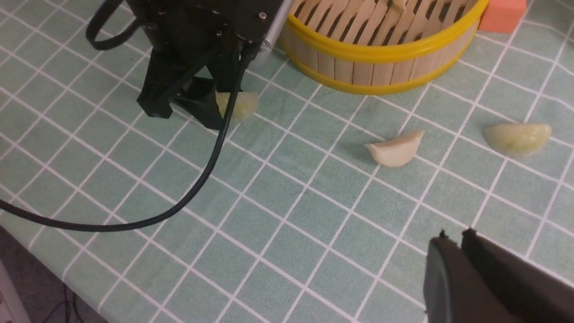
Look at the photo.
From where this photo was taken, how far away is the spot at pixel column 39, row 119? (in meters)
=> 0.444 meters
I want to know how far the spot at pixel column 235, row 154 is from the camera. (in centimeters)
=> 40.6 centimeters
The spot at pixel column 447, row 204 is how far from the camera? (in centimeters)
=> 36.6 centimeters
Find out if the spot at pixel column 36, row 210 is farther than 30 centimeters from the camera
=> Yes
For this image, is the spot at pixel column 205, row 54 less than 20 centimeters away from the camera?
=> No
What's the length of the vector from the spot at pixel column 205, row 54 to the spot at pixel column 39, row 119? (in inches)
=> 9.3 inches
